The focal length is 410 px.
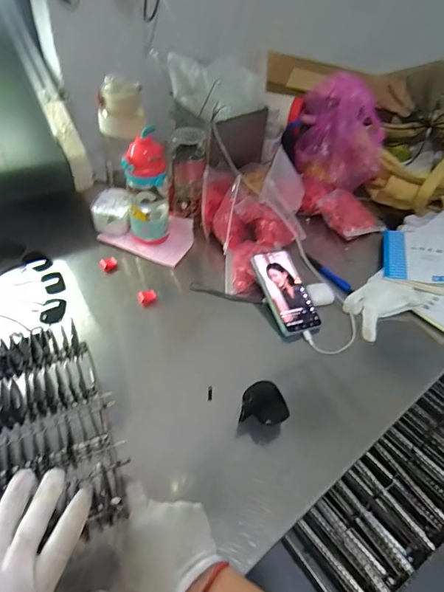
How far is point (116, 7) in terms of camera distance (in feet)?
2.860

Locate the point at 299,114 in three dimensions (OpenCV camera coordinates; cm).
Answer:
(17.7, -41.8, 94.9)

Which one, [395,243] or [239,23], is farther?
[239,23]

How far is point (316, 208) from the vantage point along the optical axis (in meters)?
0.879

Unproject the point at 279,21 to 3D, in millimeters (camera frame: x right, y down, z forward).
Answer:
(204, -966, 1451)

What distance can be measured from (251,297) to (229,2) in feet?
2.488

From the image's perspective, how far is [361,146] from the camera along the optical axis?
87.4 centimetres

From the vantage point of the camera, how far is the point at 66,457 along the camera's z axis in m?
0.441

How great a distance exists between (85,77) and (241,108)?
398mm

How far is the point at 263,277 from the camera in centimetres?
71.0

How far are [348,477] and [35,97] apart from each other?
1152 millimetres

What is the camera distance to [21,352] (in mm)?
535

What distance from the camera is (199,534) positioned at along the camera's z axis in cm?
40.0

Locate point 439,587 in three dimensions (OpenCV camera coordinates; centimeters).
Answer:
(66.6, 89.5, 126.6)

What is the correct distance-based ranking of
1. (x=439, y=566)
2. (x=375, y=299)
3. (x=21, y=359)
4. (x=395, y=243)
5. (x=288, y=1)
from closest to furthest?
(x=21, y=359) → (x=375, y=299) → (x=395, y=243) → (x=439, y=566) → (x=288, y=1)

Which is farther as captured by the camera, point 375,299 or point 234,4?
point 234,4

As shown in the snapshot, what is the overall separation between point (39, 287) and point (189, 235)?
0.967 ft

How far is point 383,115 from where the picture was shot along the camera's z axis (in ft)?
3.146

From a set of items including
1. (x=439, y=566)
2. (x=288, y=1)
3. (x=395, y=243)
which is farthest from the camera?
(x=288, y=1)

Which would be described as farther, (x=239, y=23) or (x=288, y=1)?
(x=288, y=1)

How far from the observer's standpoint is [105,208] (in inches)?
31.81

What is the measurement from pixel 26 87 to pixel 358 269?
77.6cm

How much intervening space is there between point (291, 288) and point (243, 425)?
25.1 cm
